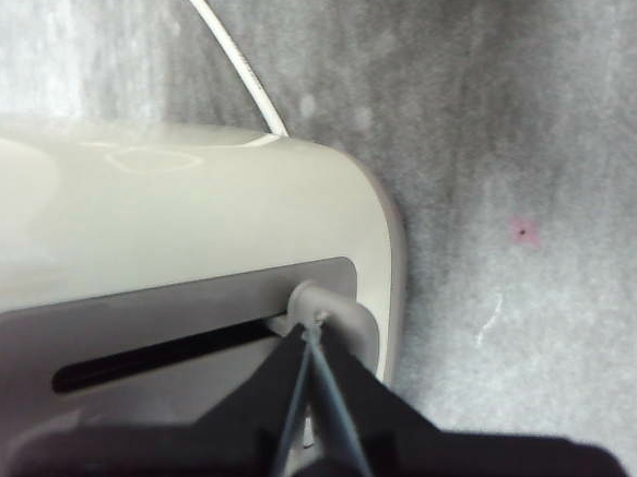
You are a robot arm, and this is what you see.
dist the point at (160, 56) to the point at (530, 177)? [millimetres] approx. 259 millimetres
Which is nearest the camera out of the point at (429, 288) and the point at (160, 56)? the point at (429, 288)
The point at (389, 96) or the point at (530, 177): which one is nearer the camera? the point at (530, 177)
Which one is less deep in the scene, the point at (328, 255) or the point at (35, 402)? the point at (35, 402)
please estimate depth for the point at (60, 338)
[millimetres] approx. 103 millimetres
